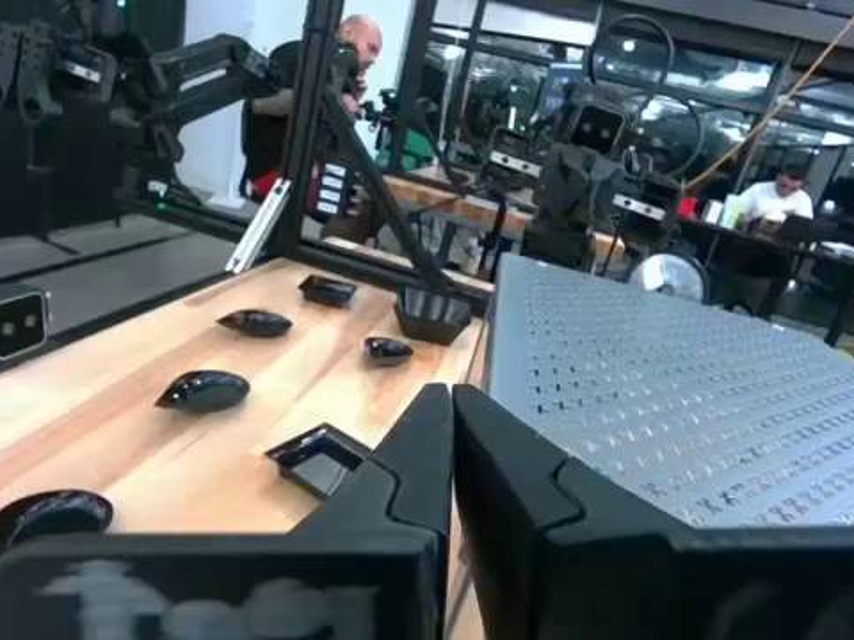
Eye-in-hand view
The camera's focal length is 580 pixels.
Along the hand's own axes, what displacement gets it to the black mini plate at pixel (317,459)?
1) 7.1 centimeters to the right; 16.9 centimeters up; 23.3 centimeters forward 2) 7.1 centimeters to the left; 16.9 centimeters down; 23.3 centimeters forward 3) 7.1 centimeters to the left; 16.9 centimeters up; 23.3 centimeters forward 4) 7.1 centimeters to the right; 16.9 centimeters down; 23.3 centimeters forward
2)
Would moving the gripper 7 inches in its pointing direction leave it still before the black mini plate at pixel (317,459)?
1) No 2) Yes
2)
